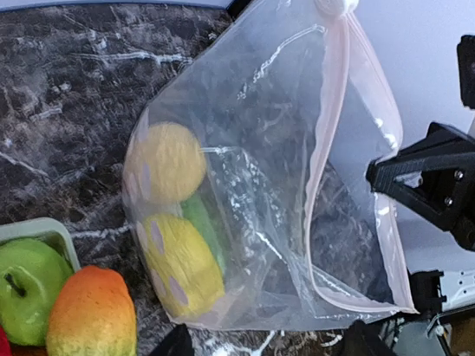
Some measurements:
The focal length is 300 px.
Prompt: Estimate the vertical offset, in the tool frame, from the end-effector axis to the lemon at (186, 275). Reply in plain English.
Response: The gripper's vertical error to the lemon at (186, 275), expressed in its own frame, is 6.6 cm down.

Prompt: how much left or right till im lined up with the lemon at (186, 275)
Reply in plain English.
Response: The horizontal offset in the image from the tool tip to the lemon at (186, 275) is 6.1 cm left.

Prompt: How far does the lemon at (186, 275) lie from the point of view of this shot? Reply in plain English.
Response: The z-distance from the camera to the lemon at (186, 275) is 21.5 cm.

